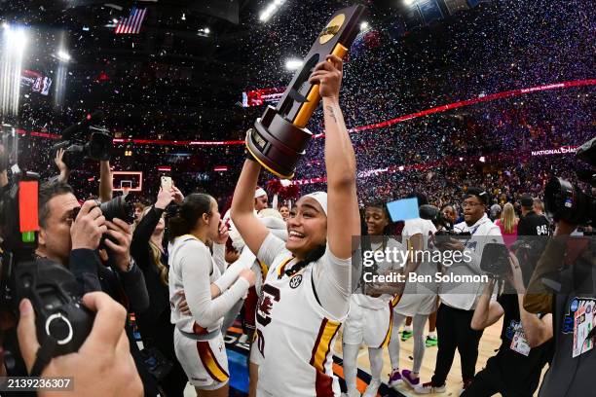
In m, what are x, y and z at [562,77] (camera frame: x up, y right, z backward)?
(4.61, 10.06, -16.27)

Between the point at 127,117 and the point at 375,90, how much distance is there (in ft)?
43.9

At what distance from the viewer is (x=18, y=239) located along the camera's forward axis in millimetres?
808

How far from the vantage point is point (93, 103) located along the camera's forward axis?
21406 mm

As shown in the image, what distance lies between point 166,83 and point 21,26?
1200 cm

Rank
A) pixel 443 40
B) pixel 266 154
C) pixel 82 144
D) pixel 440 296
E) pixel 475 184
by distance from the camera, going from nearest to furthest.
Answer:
pixel 266 154, pixel 82 144, pixel 440 296, pixel 443 40, pixel 475 184

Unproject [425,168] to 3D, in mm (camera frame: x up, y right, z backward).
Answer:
(1454, 6221, -20922)

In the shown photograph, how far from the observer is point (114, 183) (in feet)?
67.5

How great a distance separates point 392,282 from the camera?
3854 mm

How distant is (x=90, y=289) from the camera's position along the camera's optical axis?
0.91 metres

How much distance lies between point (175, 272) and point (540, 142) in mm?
19620

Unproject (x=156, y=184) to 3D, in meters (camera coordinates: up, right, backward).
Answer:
(0.85, -8.52, -25.69)

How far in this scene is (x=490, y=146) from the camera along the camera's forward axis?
2055cm

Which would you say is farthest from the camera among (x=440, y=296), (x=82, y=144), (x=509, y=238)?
(x=509, y=238)

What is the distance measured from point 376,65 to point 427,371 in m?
13.2

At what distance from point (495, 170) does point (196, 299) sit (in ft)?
65.3

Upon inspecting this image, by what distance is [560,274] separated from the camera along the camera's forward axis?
1.53 meters

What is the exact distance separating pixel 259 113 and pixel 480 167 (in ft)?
39.4

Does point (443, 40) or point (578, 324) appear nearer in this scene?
point (578, 324)

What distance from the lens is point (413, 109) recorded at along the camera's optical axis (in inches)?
800

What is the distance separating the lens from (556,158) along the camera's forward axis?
17.3 m

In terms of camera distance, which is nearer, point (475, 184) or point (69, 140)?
point (69, 140)
